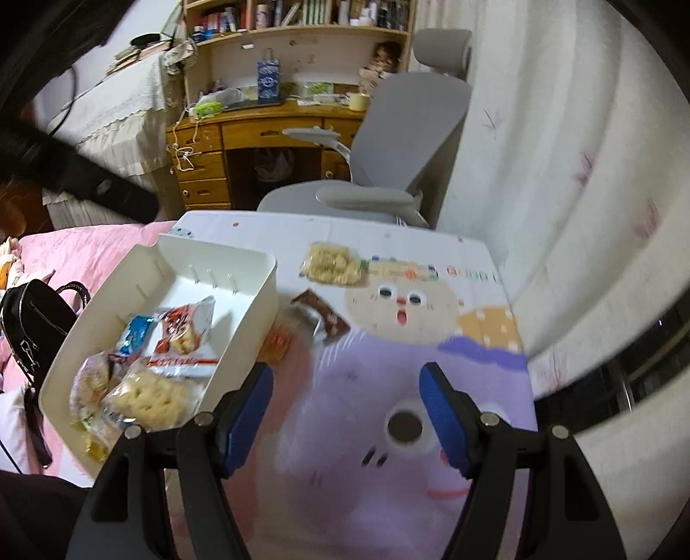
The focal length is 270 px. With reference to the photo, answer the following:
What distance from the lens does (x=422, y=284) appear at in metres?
0.403

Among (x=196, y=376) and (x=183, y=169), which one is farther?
(x=183, y=169)

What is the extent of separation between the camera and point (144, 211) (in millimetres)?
99

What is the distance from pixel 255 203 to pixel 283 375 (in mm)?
1558

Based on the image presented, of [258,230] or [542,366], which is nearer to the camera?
[542,366]

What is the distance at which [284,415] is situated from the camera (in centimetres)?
26.3

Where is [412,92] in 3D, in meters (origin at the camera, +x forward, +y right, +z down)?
(0.620, 0.204, -0.633)

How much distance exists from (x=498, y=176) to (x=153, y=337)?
25.41 inches

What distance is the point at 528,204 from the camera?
35.5 centimetres

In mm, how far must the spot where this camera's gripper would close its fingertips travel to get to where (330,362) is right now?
186

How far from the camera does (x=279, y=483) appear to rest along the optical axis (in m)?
0.213

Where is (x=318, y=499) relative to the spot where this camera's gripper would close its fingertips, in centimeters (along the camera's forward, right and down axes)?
(7.7, -3.0, 16.6)

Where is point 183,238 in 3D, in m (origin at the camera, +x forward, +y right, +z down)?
(0.311, -0.225, -0.081)

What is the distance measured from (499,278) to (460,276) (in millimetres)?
87

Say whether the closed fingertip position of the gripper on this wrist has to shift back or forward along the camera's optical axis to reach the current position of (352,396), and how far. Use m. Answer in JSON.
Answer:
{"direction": "forward", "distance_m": 0.154}

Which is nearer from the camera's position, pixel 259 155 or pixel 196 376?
pixel 196 376

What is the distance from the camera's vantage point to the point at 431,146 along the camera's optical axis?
22.27 inches

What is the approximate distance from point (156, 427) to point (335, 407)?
0.625 ft

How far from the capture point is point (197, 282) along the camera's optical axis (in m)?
0.370

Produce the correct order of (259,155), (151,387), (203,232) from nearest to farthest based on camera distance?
1. (151,387)
2. (203,232)
3. (259,155)

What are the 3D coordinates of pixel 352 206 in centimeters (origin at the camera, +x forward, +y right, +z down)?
(53.0, 1.3, -18.8)

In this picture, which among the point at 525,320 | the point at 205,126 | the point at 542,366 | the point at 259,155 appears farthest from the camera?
the point at 259,155

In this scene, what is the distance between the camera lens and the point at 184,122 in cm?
93.4

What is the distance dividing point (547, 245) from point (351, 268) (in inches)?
11.59

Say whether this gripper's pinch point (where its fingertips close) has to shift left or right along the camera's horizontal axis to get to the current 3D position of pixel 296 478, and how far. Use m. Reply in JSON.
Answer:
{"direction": "left", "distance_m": 0.052}

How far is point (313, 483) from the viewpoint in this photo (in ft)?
0.713

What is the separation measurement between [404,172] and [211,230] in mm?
514
